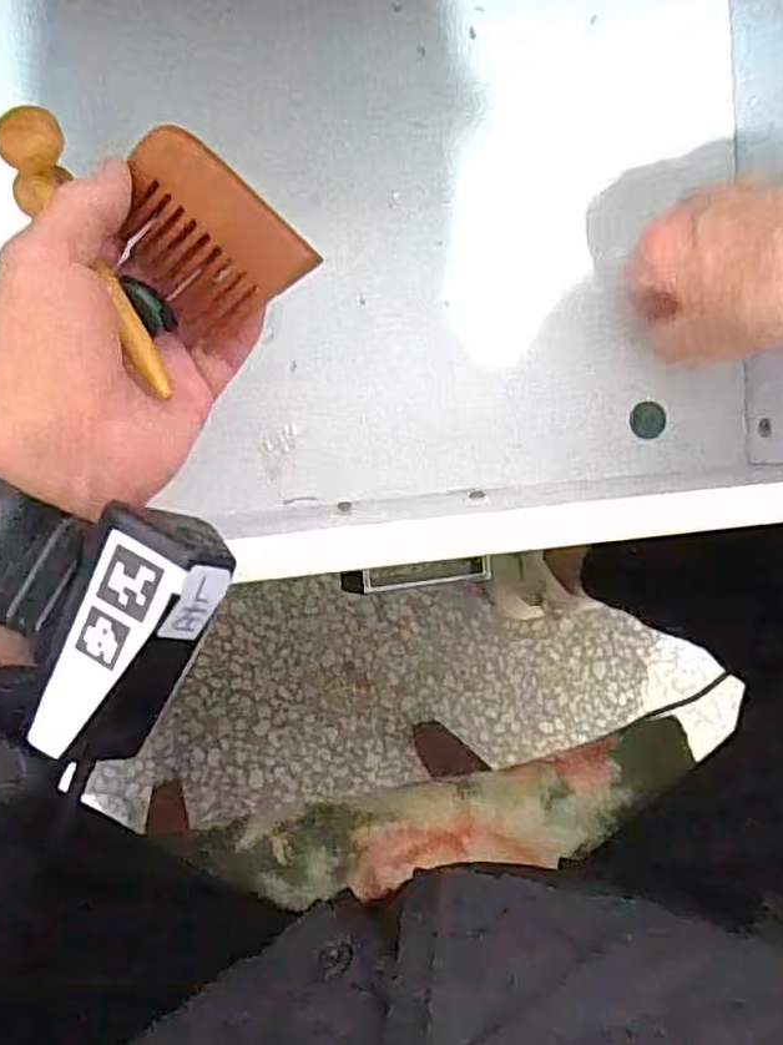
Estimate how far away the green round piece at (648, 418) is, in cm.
42.9
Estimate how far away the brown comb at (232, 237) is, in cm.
26.5
